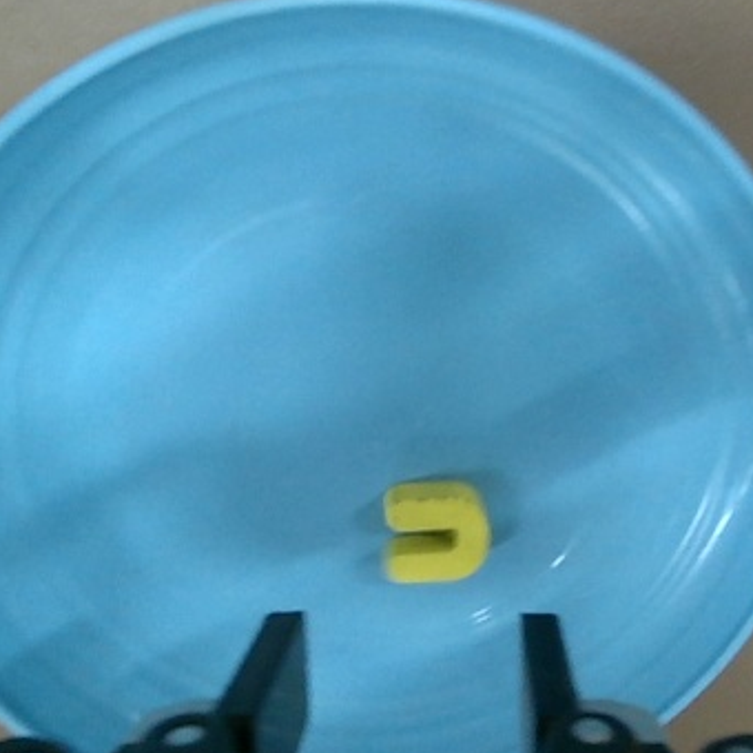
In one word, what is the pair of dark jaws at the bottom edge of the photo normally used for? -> Gripping
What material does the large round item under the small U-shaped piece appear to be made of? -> Smooth, shiny plastic
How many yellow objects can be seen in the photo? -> Just one
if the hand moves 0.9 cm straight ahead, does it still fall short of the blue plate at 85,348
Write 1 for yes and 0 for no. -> 1
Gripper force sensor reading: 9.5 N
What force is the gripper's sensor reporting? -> 9.5 N
